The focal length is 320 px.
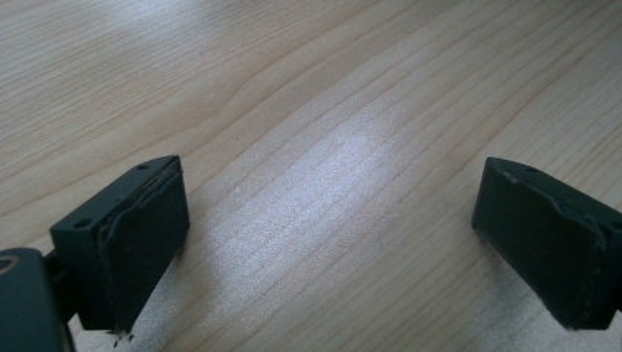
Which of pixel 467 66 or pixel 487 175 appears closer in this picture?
pixel 487 175

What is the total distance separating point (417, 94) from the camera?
12.0 centimetres

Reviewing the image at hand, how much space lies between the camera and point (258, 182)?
4.11 inches

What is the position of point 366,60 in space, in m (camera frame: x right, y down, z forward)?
(0.022, -0.046, 0.126)

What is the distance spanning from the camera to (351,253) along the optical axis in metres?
0.10

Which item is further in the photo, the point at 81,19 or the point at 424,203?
the point at 81,19

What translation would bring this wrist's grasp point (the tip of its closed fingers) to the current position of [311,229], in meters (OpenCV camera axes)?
(-0.010, 0.015, -0.013)

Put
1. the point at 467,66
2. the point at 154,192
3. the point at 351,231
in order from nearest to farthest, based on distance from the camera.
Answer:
the point at 154,192 < the point at 351,231 < the point at 467,66

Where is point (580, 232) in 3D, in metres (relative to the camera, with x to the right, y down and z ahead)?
(0.048, 0.010, 0.056)

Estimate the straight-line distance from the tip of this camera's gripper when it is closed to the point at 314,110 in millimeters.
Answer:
28

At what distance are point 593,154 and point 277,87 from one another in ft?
0.38

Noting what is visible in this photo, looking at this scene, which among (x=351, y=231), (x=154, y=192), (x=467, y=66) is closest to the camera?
(x=154, y=192)

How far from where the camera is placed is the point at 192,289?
3.57 inches

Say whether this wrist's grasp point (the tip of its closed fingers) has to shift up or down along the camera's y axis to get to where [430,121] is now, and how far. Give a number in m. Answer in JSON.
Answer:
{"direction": "up", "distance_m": 0.022}

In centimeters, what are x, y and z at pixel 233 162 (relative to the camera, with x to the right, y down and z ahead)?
(-2.6, -0.5, 10.7)

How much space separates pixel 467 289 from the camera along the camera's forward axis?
0.09 meters

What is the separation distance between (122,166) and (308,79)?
72 millimetres

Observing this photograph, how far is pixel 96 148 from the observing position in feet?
0.35

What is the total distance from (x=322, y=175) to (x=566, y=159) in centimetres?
8.6

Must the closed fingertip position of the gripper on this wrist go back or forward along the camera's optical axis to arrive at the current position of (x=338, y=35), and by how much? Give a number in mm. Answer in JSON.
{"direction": "forward", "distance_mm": 20}

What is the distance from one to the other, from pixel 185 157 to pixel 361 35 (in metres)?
0.09

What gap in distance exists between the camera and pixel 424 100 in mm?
119

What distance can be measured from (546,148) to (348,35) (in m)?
0.09

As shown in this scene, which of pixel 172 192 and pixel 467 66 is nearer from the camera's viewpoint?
pixel 172 192

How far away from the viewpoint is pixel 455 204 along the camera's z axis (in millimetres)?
103

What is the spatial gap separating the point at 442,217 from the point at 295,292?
51 mm

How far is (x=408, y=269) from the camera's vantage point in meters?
0.09
